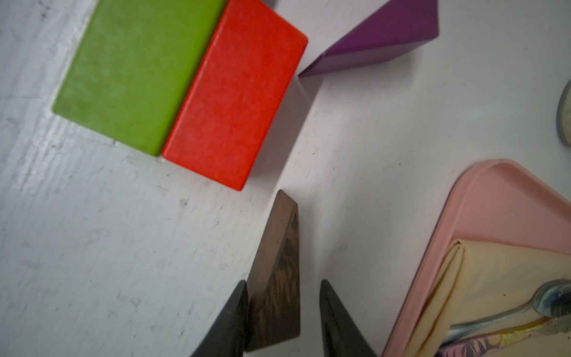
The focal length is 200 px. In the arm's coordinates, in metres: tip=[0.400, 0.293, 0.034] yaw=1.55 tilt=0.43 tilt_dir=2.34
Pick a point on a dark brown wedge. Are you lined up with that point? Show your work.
Dark brown wedge: at (275, 272)
Going straight down, the gripper lands at: (285, 291)
Gap right in the image ≈ -0.007 m
Gap up in the image ≈ 0.015 m
Image right, in the arm's axes = (cos(yaw), sin(yaw)) = (cos(1.55), sin(1.55)) = (0.021, 1.000)
Image up, in the arm's axes = (-sin(yaw), cos(yaw)) = (-1.000, 0.021)
Move = gap right × image right + gap up × image up = -0.007 × (0.021, 1.000) + 0.015 × (-1.000, 0.021) = (-0.015, -0.007) m
Goal = tip + move = (0.400, 0.293) + (-0.015, -0.007) = (0.385, 0.286) m
Distance to move = √((-0.015)² + (-0.007)²) = 0.017 m
Lined up (within 0.02 m)? 0.017 < 0.02, so yes
